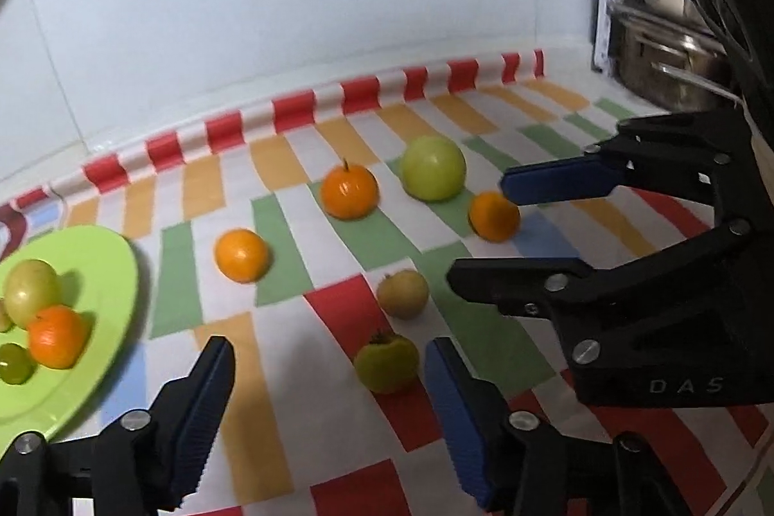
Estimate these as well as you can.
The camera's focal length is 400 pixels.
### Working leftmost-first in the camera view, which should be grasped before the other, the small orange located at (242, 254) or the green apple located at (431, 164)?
the small orange

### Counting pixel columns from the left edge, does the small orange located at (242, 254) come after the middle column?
no

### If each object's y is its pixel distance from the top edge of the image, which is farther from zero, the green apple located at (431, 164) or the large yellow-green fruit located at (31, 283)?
the large yellow-green fruit

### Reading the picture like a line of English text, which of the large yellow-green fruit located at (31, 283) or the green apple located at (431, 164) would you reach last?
the green apple

